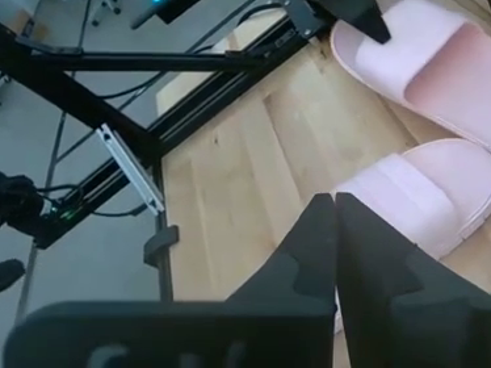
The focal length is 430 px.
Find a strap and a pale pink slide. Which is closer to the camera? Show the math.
Strap: at (423, 25), depth ~ 38.7 cm
Pale pink slide: at (432, 188), depth ~ 34.1 cm
Comparison: 34.1 < 38.7
Closer to the camera: pale pink slide
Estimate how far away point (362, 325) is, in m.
0.08
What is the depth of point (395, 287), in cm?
6.2
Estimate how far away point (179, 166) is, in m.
0.65
